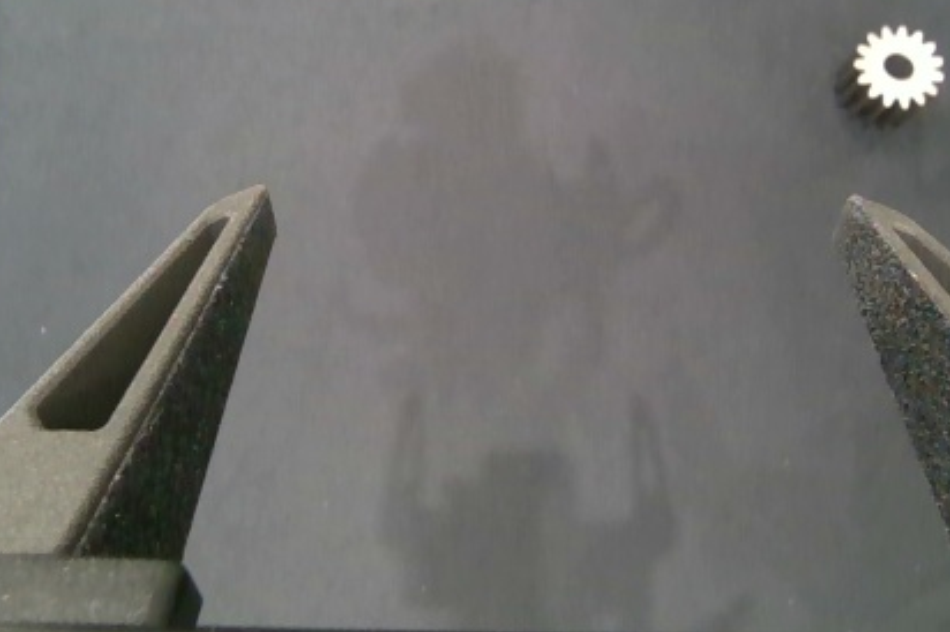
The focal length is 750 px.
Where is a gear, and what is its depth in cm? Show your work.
Location: (895, 74)
Edges: (871, 117), (918, 32)
Apparent size = sqrt((918 - 871)**2 + (117 - 32)**2) = 97 px
True size ~ 4.6 cm
Distance = focal length * true size / apparent size = 750 * 4.6 / 97 = 35.6 cm
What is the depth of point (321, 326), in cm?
36.0
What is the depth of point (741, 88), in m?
0.384
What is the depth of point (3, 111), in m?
0.386
